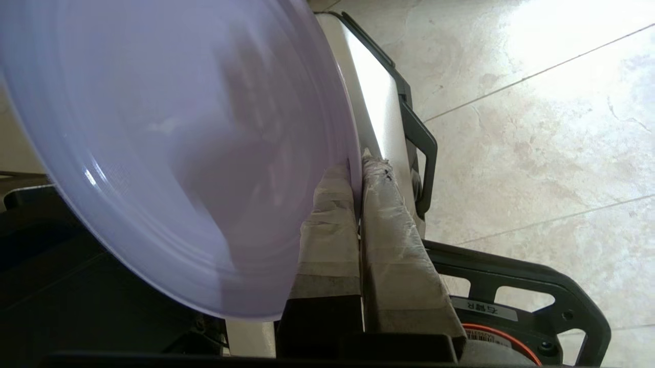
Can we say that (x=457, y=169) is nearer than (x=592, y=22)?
No

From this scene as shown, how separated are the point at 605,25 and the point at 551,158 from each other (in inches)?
10.10

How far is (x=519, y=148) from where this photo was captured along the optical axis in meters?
0.71

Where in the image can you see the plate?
(169,148)

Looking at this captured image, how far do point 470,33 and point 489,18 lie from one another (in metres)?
0.04

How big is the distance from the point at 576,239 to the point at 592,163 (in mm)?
181

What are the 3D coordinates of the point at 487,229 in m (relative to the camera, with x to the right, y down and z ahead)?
(0.381, 0.105, 0.796)

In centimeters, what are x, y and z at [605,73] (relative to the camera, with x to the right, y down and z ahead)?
(51.7, -21.4, 61.1)

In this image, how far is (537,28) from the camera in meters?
0.62

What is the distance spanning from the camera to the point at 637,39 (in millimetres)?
579

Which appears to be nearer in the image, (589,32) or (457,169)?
(589,32)

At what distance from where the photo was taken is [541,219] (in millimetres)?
746

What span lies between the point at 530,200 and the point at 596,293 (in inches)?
11.11

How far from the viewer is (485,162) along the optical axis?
74.3cm

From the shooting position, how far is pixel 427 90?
2.403 feet

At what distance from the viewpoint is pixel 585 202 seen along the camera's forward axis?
2.312 feet

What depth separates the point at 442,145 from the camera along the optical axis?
0.77 m
